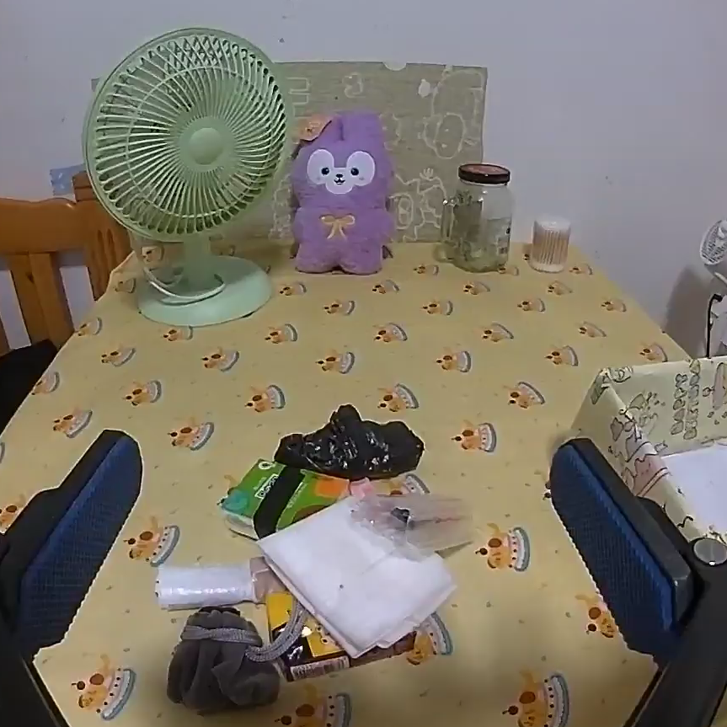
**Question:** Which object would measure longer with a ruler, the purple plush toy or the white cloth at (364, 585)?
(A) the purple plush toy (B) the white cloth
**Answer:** (A)

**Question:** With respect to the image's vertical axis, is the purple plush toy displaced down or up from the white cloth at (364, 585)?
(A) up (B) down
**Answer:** (A)

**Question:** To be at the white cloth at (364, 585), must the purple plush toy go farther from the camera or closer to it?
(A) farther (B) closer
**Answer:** (B)

